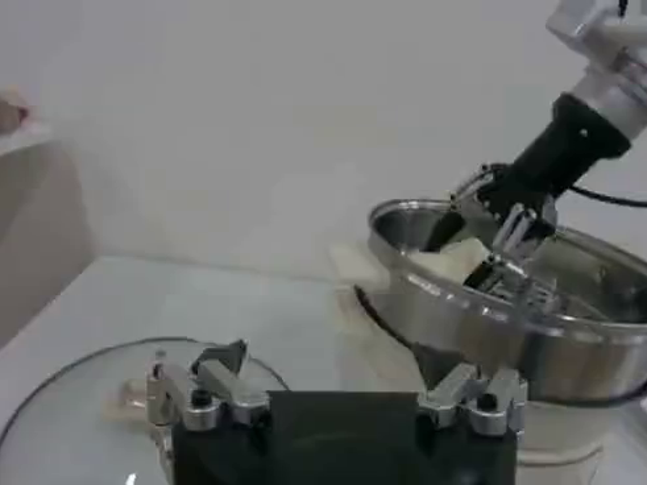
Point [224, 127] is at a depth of 26.3 inches.
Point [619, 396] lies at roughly 13.1 inches from the camera.
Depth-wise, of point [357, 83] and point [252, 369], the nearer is point [252, 369].
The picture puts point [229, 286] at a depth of 28.0 inches.
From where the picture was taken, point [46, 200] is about 28.4 inches away.
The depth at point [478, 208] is 16.0 inches.
